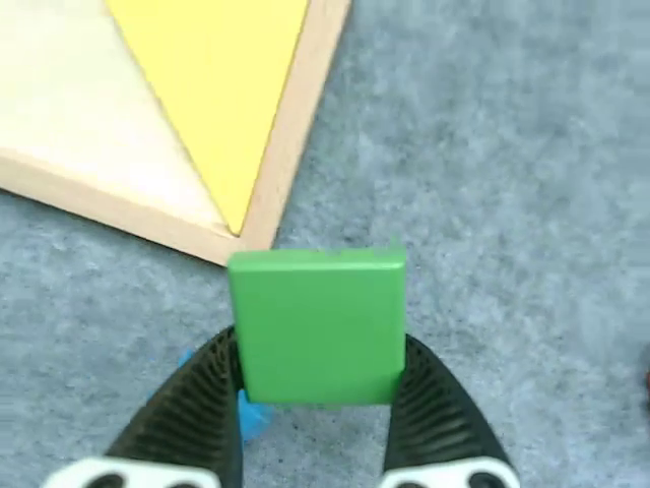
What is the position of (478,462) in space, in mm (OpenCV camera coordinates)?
(23, 36, 76)

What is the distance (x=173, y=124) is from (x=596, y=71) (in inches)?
4.47

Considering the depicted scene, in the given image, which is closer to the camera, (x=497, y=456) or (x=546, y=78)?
(x=497, y=456)

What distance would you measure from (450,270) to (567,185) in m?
0.041

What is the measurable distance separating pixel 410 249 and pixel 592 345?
6.7cm

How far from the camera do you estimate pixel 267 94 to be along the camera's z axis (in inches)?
4.65

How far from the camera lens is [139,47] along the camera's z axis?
11.7 cm

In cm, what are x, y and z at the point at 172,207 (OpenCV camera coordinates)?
(-4.7, -1.0, 13.0)

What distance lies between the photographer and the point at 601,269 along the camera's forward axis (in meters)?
0.140

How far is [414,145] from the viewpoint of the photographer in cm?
13.0

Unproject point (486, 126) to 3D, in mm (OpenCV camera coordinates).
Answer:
(41, -33, 127)

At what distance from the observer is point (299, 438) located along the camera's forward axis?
0.532ft

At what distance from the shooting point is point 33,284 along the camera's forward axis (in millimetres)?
148

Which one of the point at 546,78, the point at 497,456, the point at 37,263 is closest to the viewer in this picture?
the point at 497,456

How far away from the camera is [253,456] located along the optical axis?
165 millimetres

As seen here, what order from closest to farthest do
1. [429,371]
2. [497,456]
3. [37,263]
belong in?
[497,456] → [429,371] → [37,263]

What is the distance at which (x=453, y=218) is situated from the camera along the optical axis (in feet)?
0.446

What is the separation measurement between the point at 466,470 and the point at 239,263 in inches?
2.22

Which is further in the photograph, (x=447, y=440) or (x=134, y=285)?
(x=134, y=285)

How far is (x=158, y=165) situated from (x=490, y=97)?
0.094 m

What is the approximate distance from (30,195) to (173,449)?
9.5 cm

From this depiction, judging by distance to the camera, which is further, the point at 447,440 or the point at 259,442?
the point at 259,442

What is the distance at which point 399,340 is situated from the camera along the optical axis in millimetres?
99
